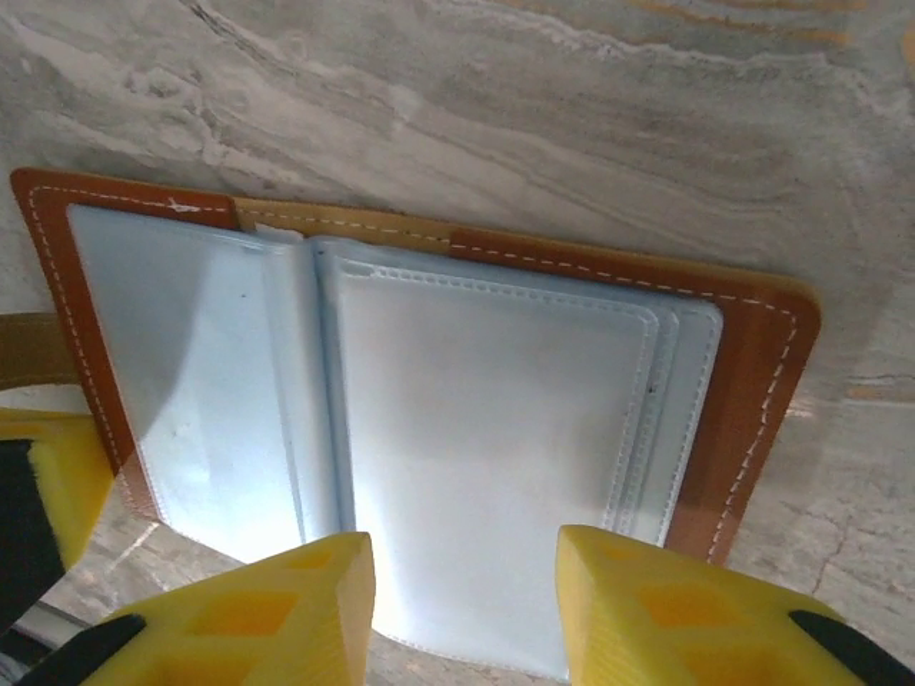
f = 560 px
Seen from the camera, the tan leather strap at pixel <33, 349> lies at a depth of 148 millimeters.
Laterally, the tan leather strap at pixel <33, 349> lies away from the gripper tips by 115 millimeters left.
In the end effector's frame, the tan leather strap at pixel <33, 349>'s up/down displacement from the approach line is 7 millimeters up.
